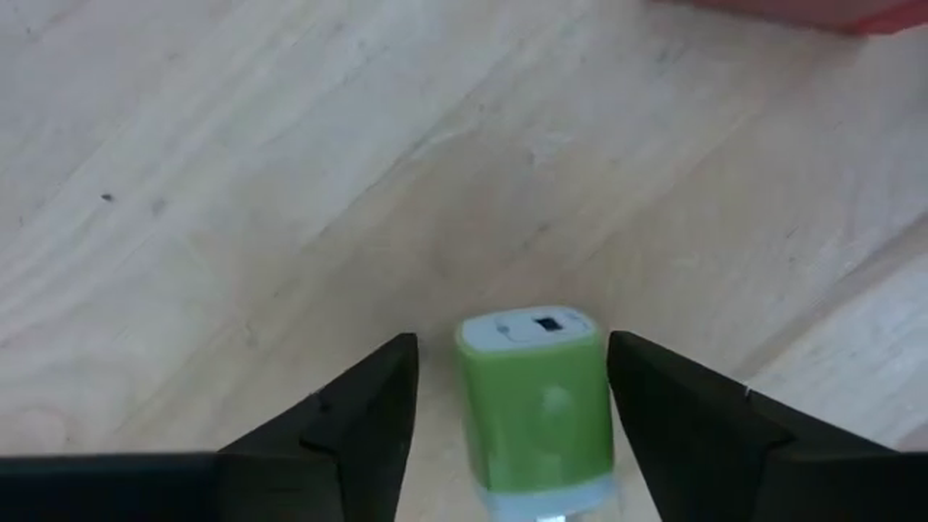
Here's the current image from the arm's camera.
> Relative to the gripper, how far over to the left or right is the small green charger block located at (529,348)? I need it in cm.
Right 0.1 cm
